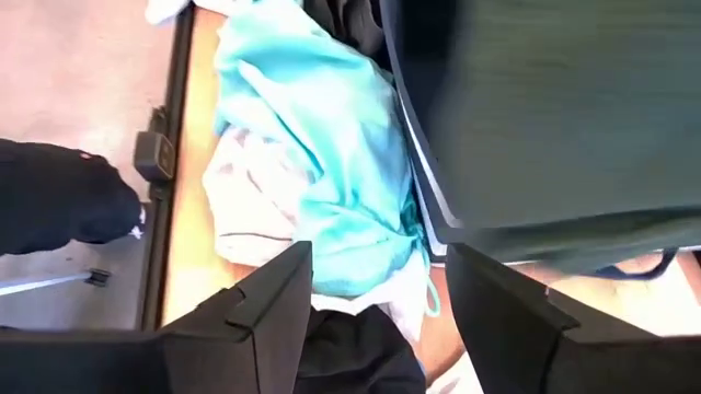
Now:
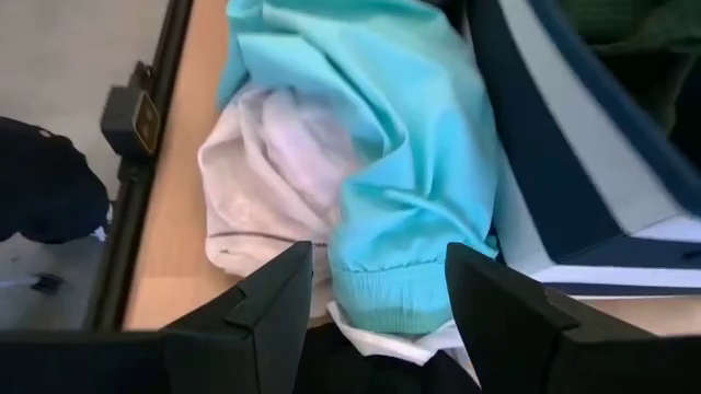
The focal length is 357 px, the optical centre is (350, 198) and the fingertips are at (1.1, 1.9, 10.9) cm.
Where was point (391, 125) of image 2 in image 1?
[317, 162]
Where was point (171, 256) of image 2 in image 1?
[192, 253]
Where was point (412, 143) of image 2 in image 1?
[333, 173]
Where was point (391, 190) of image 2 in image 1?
[325, 203]
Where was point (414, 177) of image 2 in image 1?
[338, 195]
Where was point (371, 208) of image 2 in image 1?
[315, 215]
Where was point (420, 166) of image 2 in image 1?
[342, 188]
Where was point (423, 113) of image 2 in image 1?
[340, 153]
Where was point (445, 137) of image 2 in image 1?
[358, 167]
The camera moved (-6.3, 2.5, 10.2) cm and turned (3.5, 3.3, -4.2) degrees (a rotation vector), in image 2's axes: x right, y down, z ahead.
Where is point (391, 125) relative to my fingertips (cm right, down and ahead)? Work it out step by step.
In image 1: (317, 162)
Lens distortion: small
With the camera's turn undone = (317, 162) rotated by (-3.5, -3.3, 4.2) degrees = (298, 181)
Shift in x = 298 - 391 = -93 px
Pixels from centre = 298 - 350 = -52 px
Depth = (focal length * move right - pixels from centre * move ahead) / shift = (357 * (-6.3) - (-52) * 10.2) / (-93) = (-2249.1 - (-530.4)) / (-93) = -1718.7 / (-93) = 18.5 cm
Right of the camera = (x - centre x) * depth / focal length = (391 - 350) * 18.5 / 357 = 2.1 cm
Down from the camera = (y - centre y) * depth / focal length = (125 - 198) * 18.5 / 357 = -3.8 cm
Offset = (right, down, depth) - fingertips = (2.1, -3.8, 18.5) - (1.1, 1.9, 10.9) = (1.0, -5.7, 7.6) cm
Would the fingertips close on that exact spot? no
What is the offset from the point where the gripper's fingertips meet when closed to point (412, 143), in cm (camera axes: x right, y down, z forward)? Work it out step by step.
In image 1: (333, 173)
Lens distortion: small
With the camera's turn undone = (333, 173) rotated by (-3.5, -3.3, 4.2) degrees = (313, 193)
Shift in x = 313 - 412 = -99 px
Pixels from centre = 313 - 350 = -37 px
Depth = (focal length * move right - pixels from centre * move ahead) / shift = (357 * (-6.3) - (-37) * 10.2) / (-99) = (-2249.1 - (-377.4)) / (-99) = -1871.7 / (-99) = 18.9 cm
Right of the camera = (x - centre x) * depth / focal length = (412 - 350) * 18.9 / 357 = 3.3 cm
Down from the camera = (y - centre y) * depth / focal length = (143 - 198) * 18.9 / 357 = -2.9 cm
Offset = (right, down, depth) - fingertips = (3.3, -2.9, 18.9) - (1.1, 1.9, 10.9) = (2.2, -4.8, 8.0) cm
Would the fingertips close on that exact spot? no
